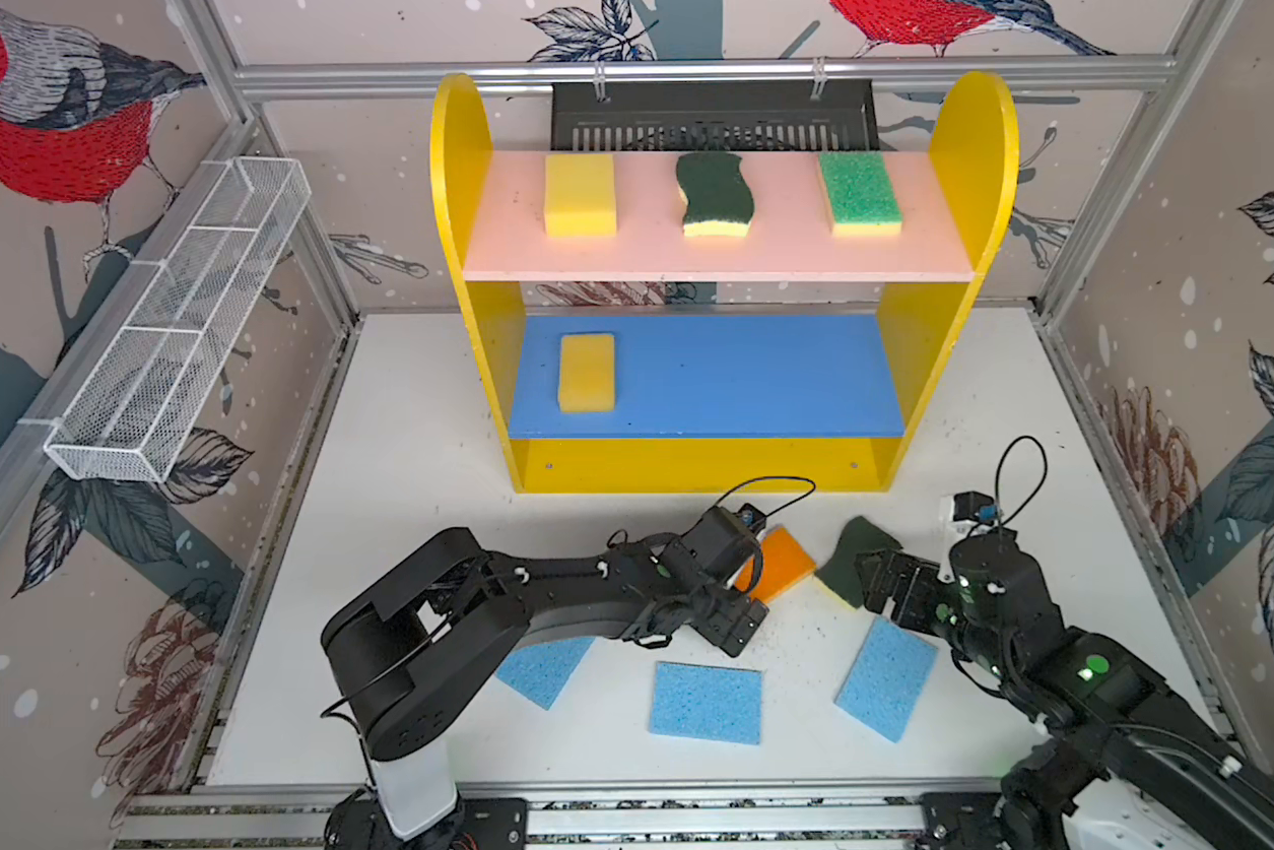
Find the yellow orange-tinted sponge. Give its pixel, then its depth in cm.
(586, 361), 94.6 cm
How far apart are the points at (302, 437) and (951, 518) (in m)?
0.94
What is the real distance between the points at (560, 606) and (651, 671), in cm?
37.2
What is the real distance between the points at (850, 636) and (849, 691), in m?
0.07
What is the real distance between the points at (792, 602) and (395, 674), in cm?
56.4
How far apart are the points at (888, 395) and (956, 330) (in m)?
0.19
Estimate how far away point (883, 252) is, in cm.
72.6
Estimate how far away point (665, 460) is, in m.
1.03
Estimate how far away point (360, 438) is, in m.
1.08
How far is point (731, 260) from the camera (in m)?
0.72
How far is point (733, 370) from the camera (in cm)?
96.6
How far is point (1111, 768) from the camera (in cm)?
54.9
